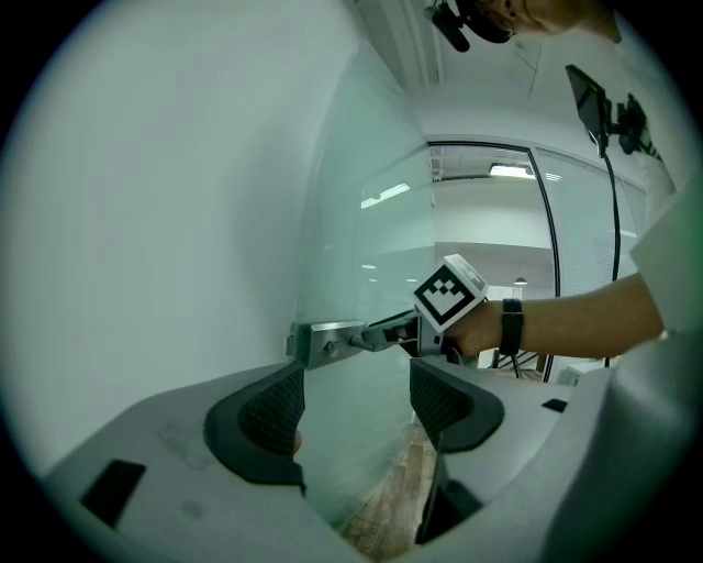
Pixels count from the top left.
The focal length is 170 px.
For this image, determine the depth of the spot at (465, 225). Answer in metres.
2.466 metres
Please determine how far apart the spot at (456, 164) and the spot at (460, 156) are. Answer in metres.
0.193 metres
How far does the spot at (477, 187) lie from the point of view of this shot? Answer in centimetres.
236.6 centimetres
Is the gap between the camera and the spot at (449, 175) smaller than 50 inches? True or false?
false
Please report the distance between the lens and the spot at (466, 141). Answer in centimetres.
91.0 centimetres
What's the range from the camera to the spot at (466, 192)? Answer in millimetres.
2449 millimetres
